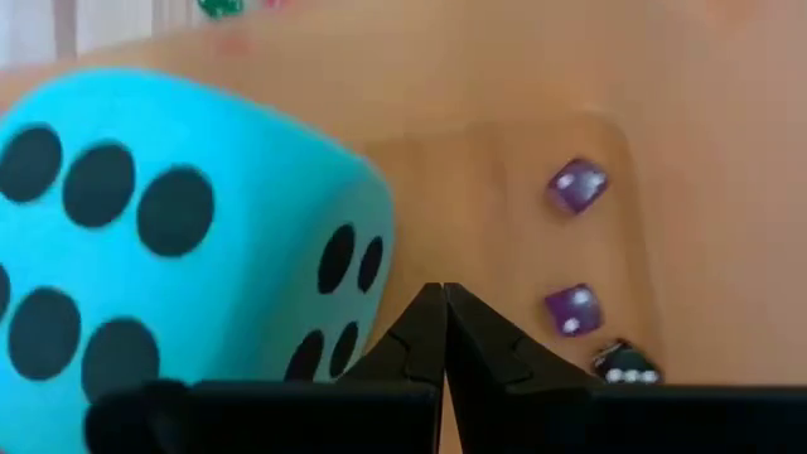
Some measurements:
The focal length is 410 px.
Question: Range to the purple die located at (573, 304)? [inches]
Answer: Roughly 5.0 inches from the viewpoint.

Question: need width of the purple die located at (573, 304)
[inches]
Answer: That'd be about 0.6 inches.

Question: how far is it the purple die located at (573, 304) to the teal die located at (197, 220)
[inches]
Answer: Around 4.2 inches.

